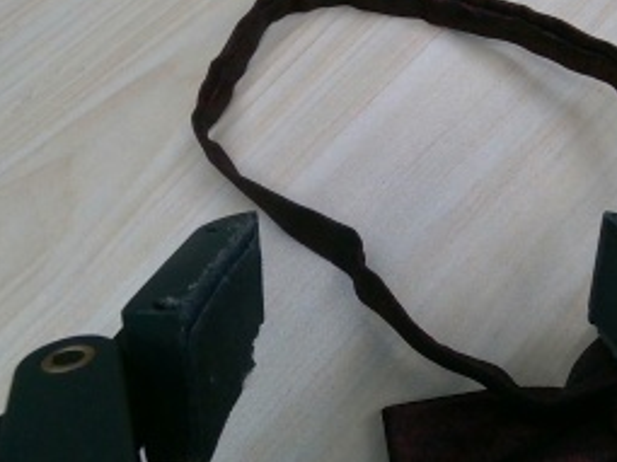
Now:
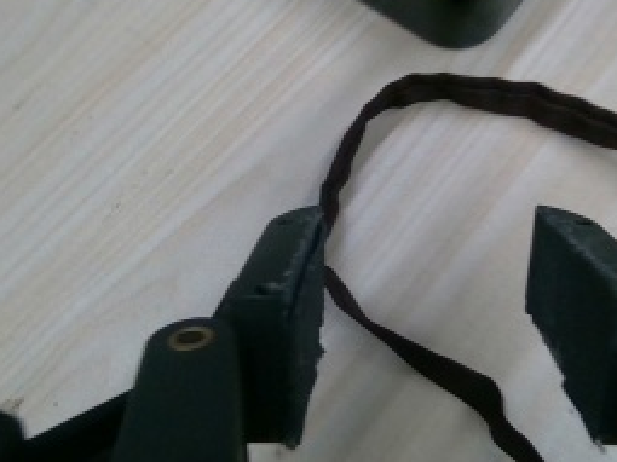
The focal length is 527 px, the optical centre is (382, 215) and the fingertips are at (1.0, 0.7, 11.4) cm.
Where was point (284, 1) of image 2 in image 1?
out of view
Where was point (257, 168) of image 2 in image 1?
[164, 65]
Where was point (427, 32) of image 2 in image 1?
out of view
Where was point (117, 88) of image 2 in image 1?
[45, 2]
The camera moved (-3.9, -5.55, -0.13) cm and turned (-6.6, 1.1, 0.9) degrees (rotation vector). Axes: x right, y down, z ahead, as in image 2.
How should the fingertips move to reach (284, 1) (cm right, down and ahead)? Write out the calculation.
In image 1: out of view, so can't triangulate
Depth ~ 19.2 cm
Right of the camera = (x - centre x) * depth / focal length = (284 - 382) * 19.2 / 527 = -3.6 cm
Down from the camera = (y - centre y) * depth / focal length = (1 - 215) * 19.2 / 527 = -7.8 cm
From the fingertips = (right, down, depth) - fingertips = (-3.6, -7.8, 19.2) - (1.0, 0.7, 11.4) = (-4.6, -8.5, 7.8) cm
Between the fingers? no
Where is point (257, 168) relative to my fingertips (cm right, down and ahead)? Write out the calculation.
In image 1: (164, 65)
Lens distortion: small
With the camera's turn undone = (164, 65) rotated by (6.6, -1.1, -0.9) degrees = (140, -1)
Shift in y = -1 - 168 = -169 px
Pixels from centre = -1 - 215 = -216 px
Depth = (focal length * move down - pixels from centre * move ahead) / shift = (527 * (-5.55) - (-216) * (-0.13)) / (-169) = (-2924.85 - 28.08) / (-169) = -2952.93 / (-169) = 17.5 cm
Right of the camera = (x - centre x) * depth / focal length = (257 - 382) * 17.5 / 527 = -4.2 cm
Down from the camera = (y - centre y) * depth / focal length = (168 - 215) * 17.5 / 527 = -1.6 cm
From the fingertips = (right, down, depth) - fingertips = (-4.2, -1.6, 17.5) - (1.0, 0.7, 11.4) = (-5.2, -2.3, 6.1) cm
Between the fingers? no
